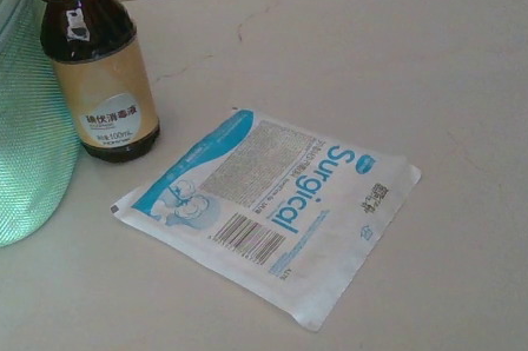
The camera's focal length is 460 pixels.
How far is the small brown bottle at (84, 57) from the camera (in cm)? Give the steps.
True size ≈ 3.9 cm
Edges: (52, 65), (138, 44)
Size in the image = √((138 − 52)² + (65 − 44)²) = 89 px
Depth = focal length × true size / size in the image = 460 × 3.9 / 89 = 20.2 cm
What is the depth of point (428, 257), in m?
0.184
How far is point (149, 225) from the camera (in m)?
0.211
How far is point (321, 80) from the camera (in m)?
0.266
